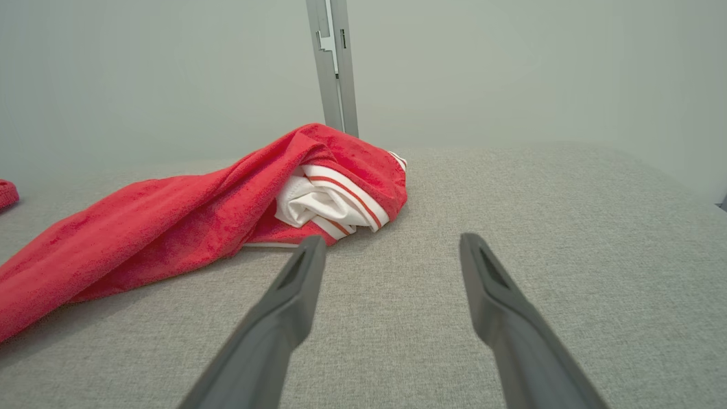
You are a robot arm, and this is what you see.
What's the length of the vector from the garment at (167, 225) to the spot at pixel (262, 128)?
520 millimetres
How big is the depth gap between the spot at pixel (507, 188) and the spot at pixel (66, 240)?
93 millimetres
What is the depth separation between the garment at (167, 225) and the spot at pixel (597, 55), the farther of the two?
392 millimetres
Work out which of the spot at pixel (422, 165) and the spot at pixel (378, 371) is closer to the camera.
the spot at pixel (378, 371)
